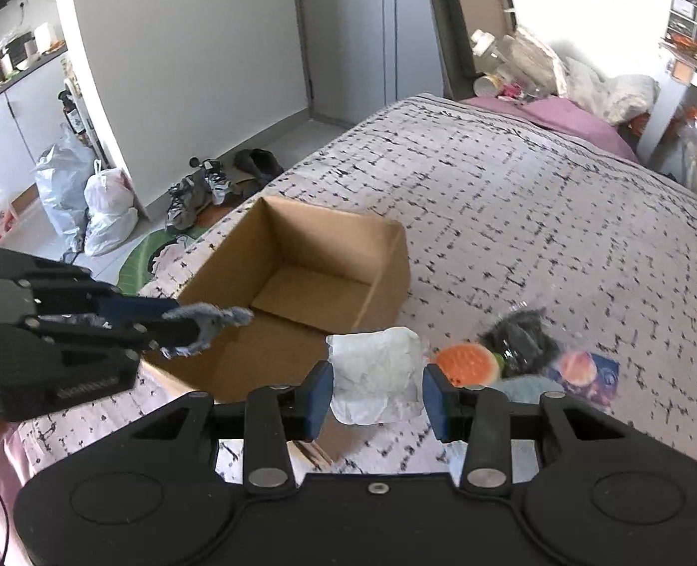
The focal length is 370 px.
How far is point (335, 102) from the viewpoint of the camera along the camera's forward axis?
5.019 ft

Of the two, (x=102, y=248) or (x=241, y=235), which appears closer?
(x=241, y=235)

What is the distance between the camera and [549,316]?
33.6 cm

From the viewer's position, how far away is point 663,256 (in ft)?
1.185

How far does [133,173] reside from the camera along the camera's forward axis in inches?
45.09

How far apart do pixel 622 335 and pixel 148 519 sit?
40.4 cm

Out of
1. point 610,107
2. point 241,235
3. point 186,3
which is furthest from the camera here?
point 186,3

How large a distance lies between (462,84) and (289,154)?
2.905ft

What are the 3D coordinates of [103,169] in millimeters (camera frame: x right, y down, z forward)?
(-947, -426, 1154)

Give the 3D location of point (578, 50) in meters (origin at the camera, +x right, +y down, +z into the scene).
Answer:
(0.625, -0.654, 0.736)

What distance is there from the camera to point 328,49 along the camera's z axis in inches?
52.99

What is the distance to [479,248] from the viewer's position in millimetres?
411

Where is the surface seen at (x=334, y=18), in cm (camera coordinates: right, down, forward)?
(-7.9, -105.6, 122.0)

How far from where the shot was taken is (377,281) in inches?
10.72

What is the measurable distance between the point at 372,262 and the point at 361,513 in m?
0.307

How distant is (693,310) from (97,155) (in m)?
1.725

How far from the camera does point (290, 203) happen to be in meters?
0.349

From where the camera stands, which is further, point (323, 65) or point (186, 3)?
point (323, 65)

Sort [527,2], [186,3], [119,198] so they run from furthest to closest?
[119,198], [186,3], [527,2]

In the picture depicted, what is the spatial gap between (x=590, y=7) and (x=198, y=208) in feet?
4.560

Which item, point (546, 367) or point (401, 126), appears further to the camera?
point (401, 126)

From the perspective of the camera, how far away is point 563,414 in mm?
69

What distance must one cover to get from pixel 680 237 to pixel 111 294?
25.66 inches
